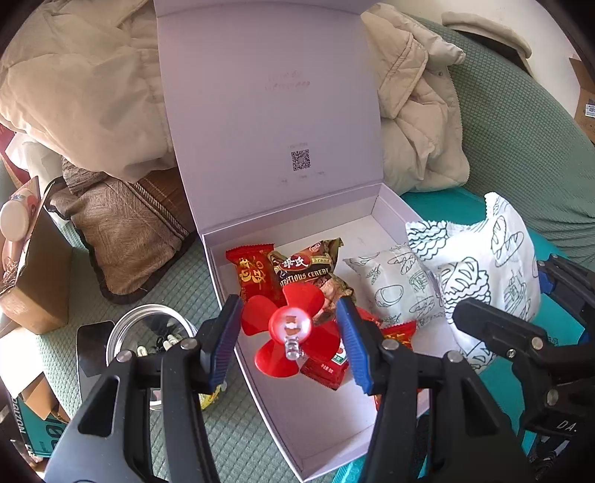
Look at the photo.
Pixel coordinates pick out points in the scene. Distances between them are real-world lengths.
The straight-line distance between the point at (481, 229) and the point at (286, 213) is 182 millimeters.
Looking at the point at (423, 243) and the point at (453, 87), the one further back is the point at (453, 87).
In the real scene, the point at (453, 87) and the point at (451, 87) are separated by 5 millimeters, point to point.
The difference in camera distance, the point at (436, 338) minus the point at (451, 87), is -93 millimeters.
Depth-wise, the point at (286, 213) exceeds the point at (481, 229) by 156 millimeters.
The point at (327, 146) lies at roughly 218 millimeters from the camera.
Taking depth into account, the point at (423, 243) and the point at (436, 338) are 169 millimeters apart.
